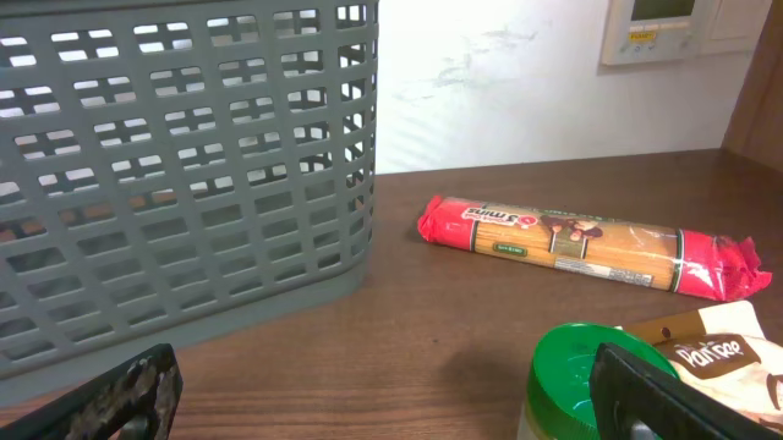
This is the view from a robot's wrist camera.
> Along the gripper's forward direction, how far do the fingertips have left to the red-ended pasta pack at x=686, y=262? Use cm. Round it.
approximately 23 centimeters
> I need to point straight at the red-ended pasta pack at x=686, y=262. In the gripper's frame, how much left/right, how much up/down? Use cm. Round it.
26 centimeters right, then 11 centimeters down
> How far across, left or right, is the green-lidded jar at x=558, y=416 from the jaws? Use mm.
75 millimeters right
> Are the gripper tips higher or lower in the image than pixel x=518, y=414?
higher
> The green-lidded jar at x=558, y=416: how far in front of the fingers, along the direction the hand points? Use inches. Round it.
approximately 2 inches
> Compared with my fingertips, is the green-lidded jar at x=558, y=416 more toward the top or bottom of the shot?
bottom
